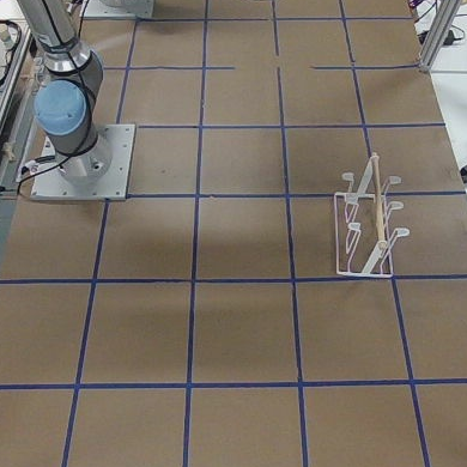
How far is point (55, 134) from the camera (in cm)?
105.7
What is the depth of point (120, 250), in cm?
110.3
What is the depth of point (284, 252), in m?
1.097
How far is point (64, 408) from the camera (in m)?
0.923
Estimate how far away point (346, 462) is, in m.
0.870
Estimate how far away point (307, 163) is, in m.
1.228
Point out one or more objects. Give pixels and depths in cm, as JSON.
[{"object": "white cup rack", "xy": [365, 238], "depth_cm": 110.7}]
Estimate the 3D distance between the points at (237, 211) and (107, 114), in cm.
51.7
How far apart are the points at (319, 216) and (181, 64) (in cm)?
69.0
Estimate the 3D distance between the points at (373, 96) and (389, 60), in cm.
18.0
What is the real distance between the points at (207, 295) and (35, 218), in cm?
50.2
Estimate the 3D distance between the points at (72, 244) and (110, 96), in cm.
50.6
